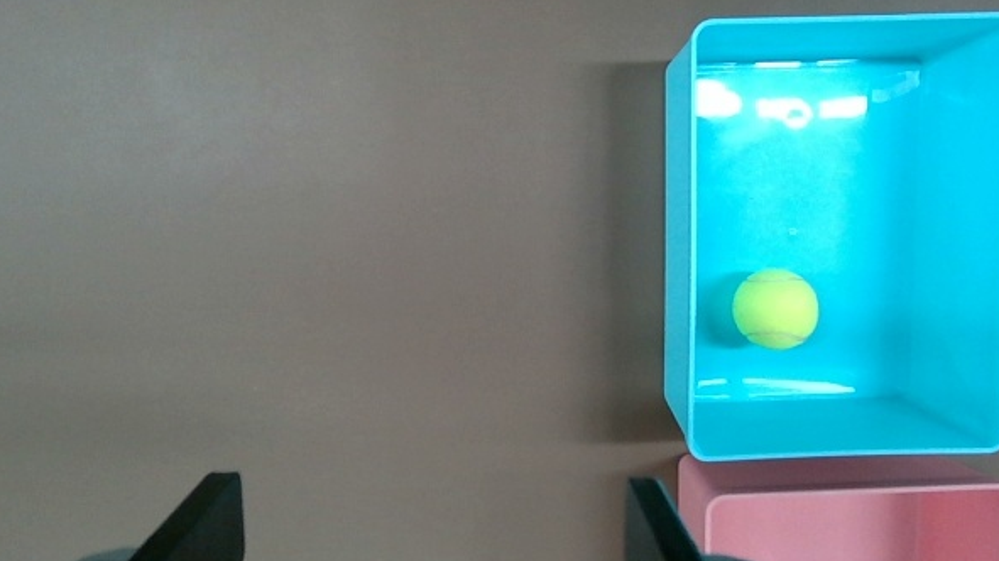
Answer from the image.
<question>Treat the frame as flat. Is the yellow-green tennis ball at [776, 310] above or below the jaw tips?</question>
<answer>Above.</answer>
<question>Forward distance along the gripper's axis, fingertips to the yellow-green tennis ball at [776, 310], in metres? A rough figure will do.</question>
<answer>0.35 m.</answer>
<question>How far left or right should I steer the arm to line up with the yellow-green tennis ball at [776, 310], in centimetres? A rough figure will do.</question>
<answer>25 cm right.</answer>
